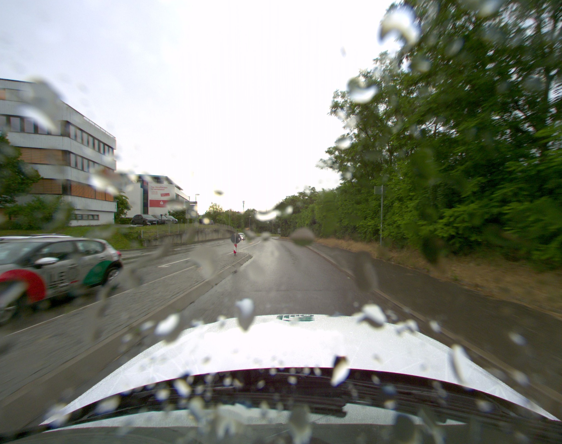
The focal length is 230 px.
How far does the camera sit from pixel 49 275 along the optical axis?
489cm

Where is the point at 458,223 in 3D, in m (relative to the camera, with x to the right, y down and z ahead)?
(4.81, 0.03, 6.00)

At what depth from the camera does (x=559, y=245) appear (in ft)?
13.3

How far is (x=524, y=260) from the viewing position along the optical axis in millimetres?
4995

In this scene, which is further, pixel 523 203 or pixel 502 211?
pixel 523 203

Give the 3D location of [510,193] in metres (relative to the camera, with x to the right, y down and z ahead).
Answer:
(5.48, -0.68, 5.27)

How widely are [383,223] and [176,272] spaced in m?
9.88

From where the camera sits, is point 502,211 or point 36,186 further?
point 36,186

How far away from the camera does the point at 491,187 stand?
6.53m

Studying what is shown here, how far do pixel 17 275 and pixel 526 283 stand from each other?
9.63 meters

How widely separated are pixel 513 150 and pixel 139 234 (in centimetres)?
2886

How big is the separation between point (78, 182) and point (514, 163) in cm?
3788

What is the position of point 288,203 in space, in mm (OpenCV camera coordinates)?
(2228, -4776, 60785)

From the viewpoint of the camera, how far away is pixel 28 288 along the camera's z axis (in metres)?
4.58

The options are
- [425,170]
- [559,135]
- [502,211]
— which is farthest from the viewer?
[425,170]

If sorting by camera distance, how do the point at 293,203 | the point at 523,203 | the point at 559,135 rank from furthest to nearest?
the point at 293,203 → the point at 523,203 → the point at 559,135

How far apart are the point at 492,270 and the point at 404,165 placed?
525 centimetres

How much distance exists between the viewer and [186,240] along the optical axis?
33977 mm

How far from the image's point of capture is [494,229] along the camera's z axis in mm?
5945

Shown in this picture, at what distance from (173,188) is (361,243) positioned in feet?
185

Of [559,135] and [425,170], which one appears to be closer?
[559,135]

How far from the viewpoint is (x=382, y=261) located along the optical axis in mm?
9497

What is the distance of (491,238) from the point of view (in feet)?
19.7
